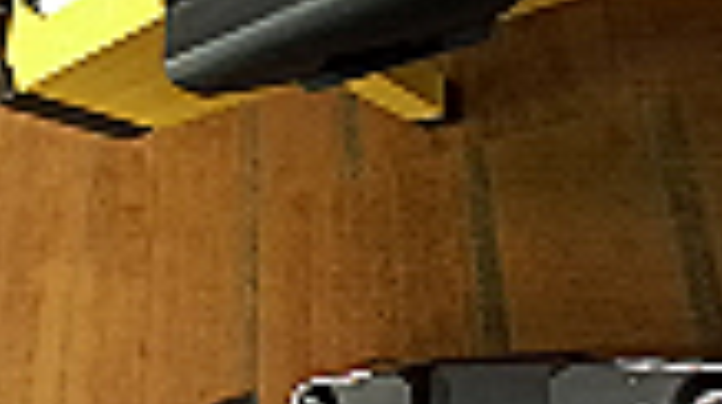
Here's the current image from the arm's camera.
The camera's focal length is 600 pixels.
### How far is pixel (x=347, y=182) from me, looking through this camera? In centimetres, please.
About 129 cm.

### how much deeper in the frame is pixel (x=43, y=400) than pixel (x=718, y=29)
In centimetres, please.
Looks like 104 cm.

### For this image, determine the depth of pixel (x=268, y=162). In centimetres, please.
146 cm or so.

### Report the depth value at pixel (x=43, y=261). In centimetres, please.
Looks like 210 cm.

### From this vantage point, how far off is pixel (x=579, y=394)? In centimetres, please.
Approximately 66 cm.

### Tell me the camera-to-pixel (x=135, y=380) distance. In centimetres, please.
Looks like 166 cm.

